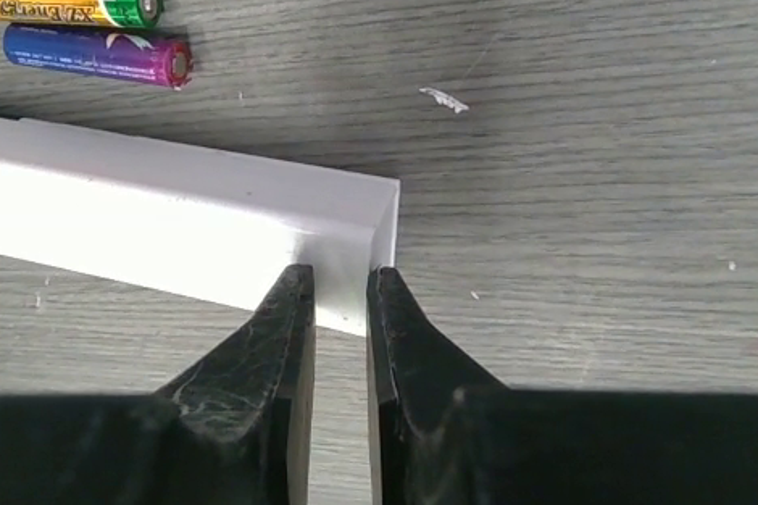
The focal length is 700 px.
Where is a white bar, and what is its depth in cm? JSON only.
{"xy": [166, 217], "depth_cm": 14.3}
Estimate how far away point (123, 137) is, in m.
0.161
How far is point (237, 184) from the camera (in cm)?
14.4
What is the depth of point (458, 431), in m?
0.038
